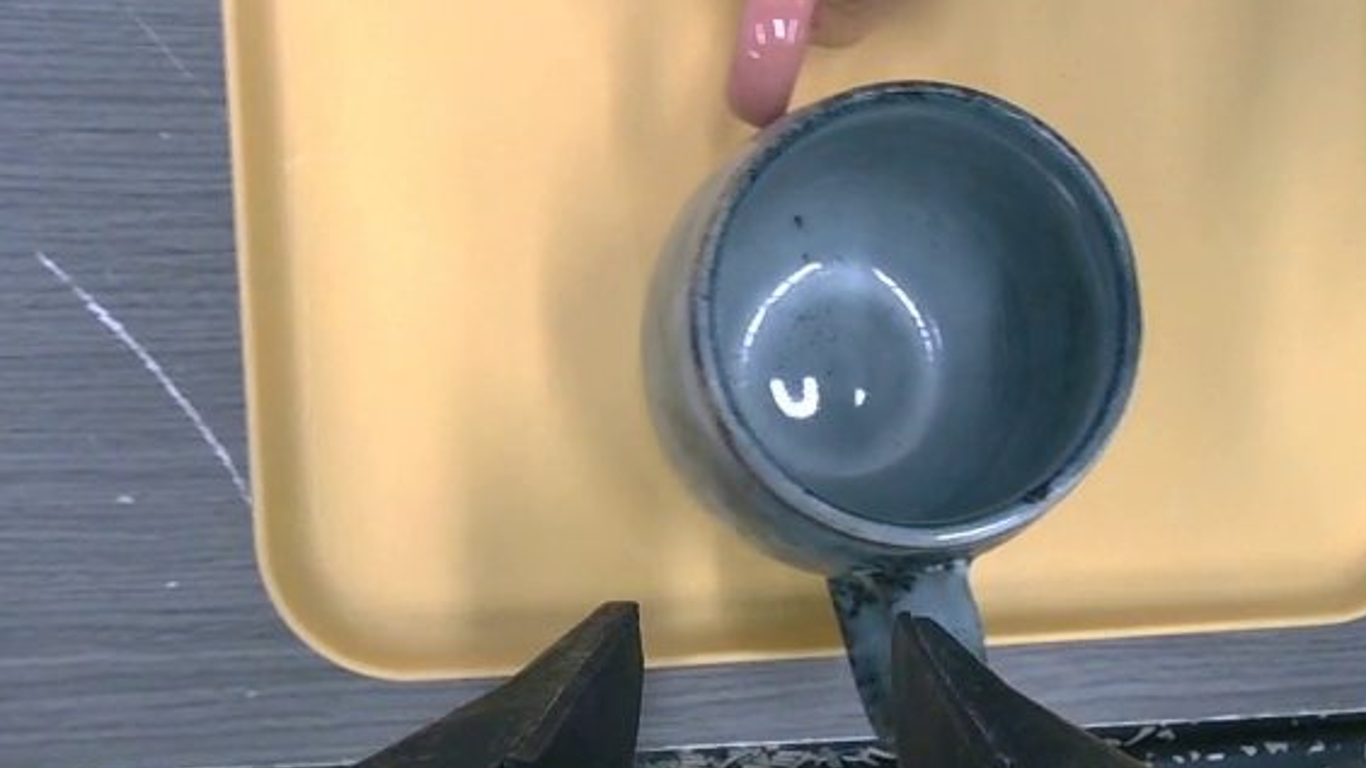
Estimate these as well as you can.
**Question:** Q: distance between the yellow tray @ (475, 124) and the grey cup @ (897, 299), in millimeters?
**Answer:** Approximately 113 millimeters.

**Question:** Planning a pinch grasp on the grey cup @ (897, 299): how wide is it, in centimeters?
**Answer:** Approximately 8.9 centimeters.

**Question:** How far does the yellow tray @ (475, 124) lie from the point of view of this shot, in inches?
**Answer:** Approximately 9.1 inches.

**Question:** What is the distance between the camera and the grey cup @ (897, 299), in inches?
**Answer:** Approximately 9.4 inches.

